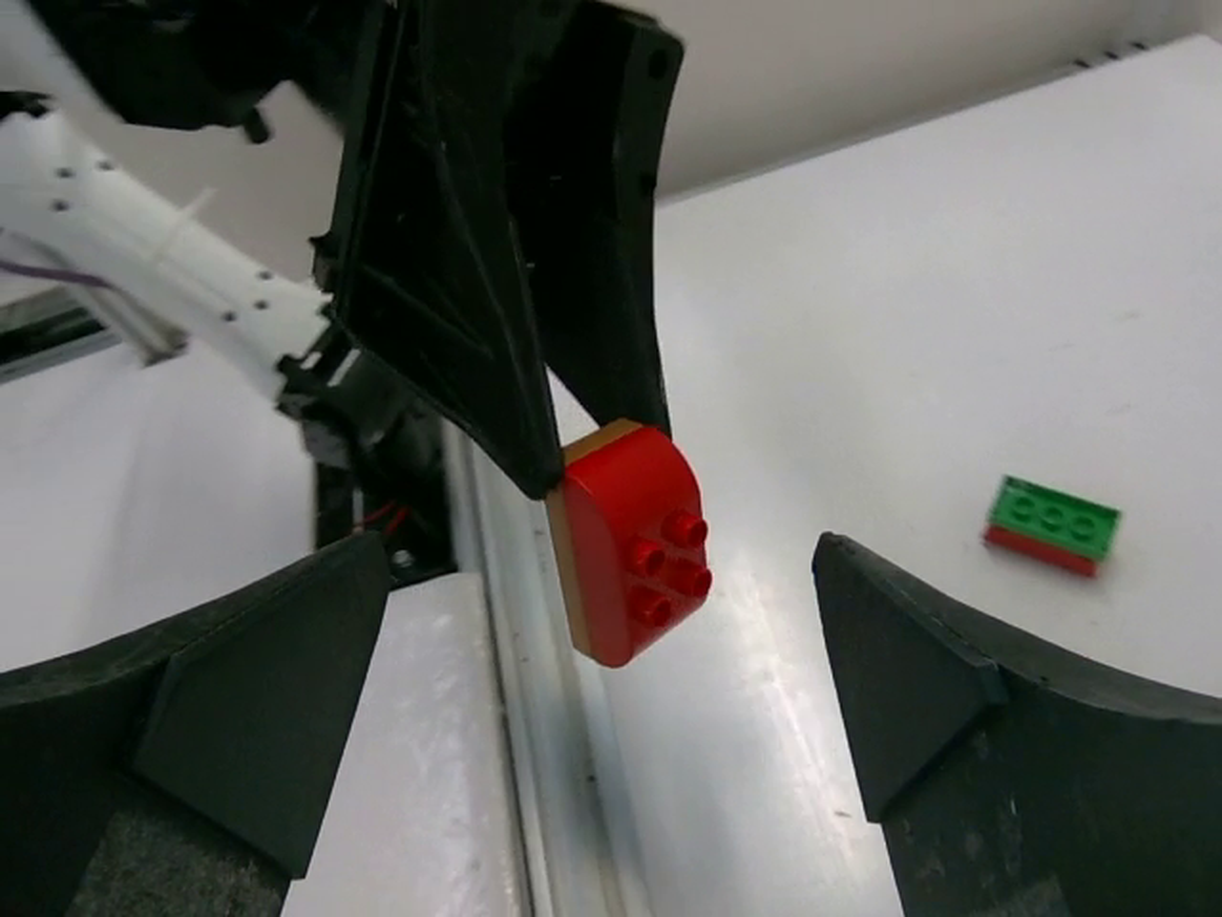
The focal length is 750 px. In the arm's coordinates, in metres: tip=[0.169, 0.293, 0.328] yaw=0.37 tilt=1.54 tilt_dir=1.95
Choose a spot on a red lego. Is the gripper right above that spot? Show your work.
Red lego: at (631, 530)
Going straight down, the gripper lands at: (738, 852)
Error right in the image ≈ 0.000 m
Error up in the image ≈ 0.024 m
Image right, in the arm's axes = (cos(yaw), sin(yaw)) = (cos(0.37), sin(0.37)) = (0.932, 0.362)
Image up, in the arm's axes = (-sin(yaw), cos(yaw)) = (-0.362, 0.932)
Move = error right · image right + error up · image up = 0.000 · (0.932, 0.362) + 0.024 · (-0.362, 0.932) = (-0.009, 0.022) m
New position = tip + move = (0.169, 0.293) + (-0.009, 0.022) = (0.160, 0.315) m
Distance to move = √((-0.009)² + 0.022²) = 0.024 m
Lined up (within 0.02 m)? 0.024 ≥ 0.02, so no
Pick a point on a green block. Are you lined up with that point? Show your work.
Green block: at (1079, 526)
Going straight down, the gripper lands at: (738, 852)
Error right in the image ≈ 0.211 m
Error up in the image ≈ 0.155 m
Image right, in the arm's axes = (cos(yaw), sin(yaw)) = (cos(0.37), sin(0.37)) = (0.932, 0.362)
Image up, in the arm's axes = (-sin(yaw), cos(yaw)) = (-0.362, 0.932)
Move = error right · image right + error up · image up = 0.211 · (0.932, 0.362) + 0.155 · (-0.362, 0.932) = (0.141, 0.221) m
New position = tip + move = (0.169, 0.293) + (0.141, 0.221) = (0.310, 0.514) m
Distance to move = √(0.141² + 0.221²) = 0.262 m
Lined up (within 0.02 m)? 0.262 ≥ 0.02, so no
